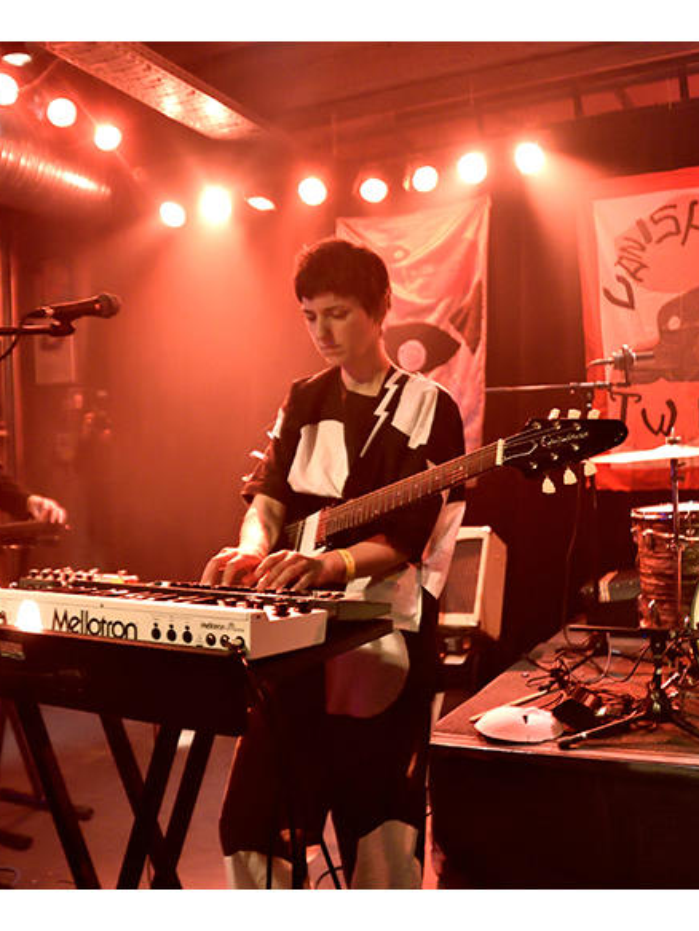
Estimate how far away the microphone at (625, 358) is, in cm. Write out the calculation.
Edge pixels: (592, 360), (653, 359)
Actual size parallel to the image plane ≈ 27.2 cm
Size in pixels = √((653 − 592)² + (360 − 359)²) = 61 px
Focal length ≈ 790 px
Distance = focal length × actual size / size in pixels = 790 × 27.2 / 61 = 352.3 cm
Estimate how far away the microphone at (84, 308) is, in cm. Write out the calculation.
Edge pixels: (36, 311), (121, 306)
Actual size parallel to the image plane ≈ 19.3 cm
Size in pixels = √((121 − 36)² + (311 − 306)²) = 85 px
Distance = focal length × actual size / size in pixels = 790 × 19.3 / 85 = 179.4 cm
